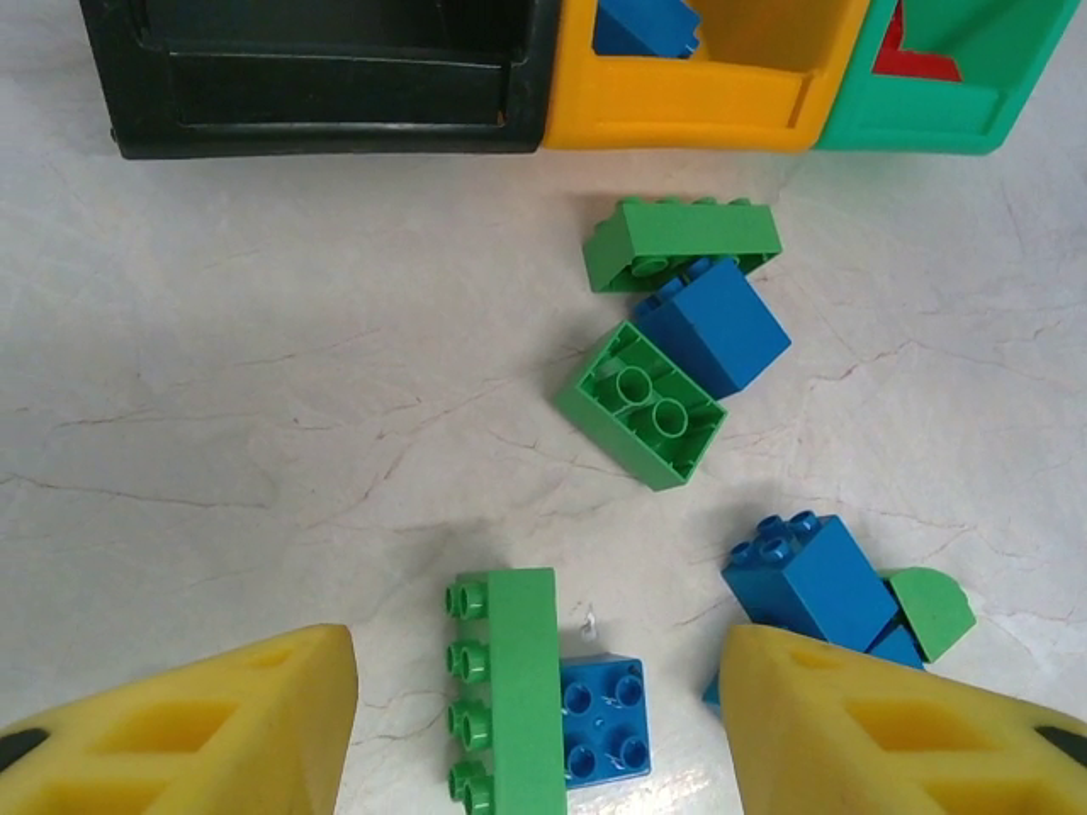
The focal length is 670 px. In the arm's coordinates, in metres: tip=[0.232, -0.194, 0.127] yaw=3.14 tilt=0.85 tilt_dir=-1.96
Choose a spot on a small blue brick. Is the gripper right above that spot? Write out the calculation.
Small blue brick: at (603, 722)
Going straight down, the gripper lands at: (385, 643)
Gap right in the image: about 0.058 m
Gap up in the image: about -0.022 m
Image right, in the arm's axes = (cos(yaw), sin(yaw)) = (cos(3.14), sin(3.14)) = (-1.000, 0.002)
Image up, in the arm's axes = (-sin(yaw), cos(yaw)) = (-0.002, -1.000)
Move = gap right * image right + gap up * image up = 0.058 * (-1.000, 0.002) + (-0.022) * (-0.002, -1.000) = (-0.058, 0.022) m
Target = tip + move = (0.232, -0.194) + (-0.058, 0.022) = (0.174, -0.172) m
Length of the move = sqrt((-0.058)^2 + 0.022^2) = 0.062 m
Lined up (within 0.02 m)? 0.062 >= 0.02, so no
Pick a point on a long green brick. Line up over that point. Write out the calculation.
Long green brick: at (510, 680)
Going straight down, the gripper lands at: (385, 643)
Gap right in the image: about 0.026 m
Gap up in the image: about -0.009 m
Image right, in the arm's axes = (cos(yaw), sin(yaw)) = (cos(3.14), sin(3.14)) = (-1.000, 0.002)
Image up, in the arm's axes = (-sin(yaw), cos(yaw)) = (-0.002, -1.000)
Move = gap right * image right + gap up * image up = 0.026 * (-1.000, 0.002) + (-0.009) * (-0.002, -1.000) = (-0.026, 0.009) m
Target = tip + move = (0.232, -0.194) + (-0.026, 0.009) = (0.206, -0.185) m
Length of the move = sqrt((-0.026)^2 + 0.009^2) = 0.028 m
Already lined up (within 0.02 m)? 0.028 >= 0.02, so no
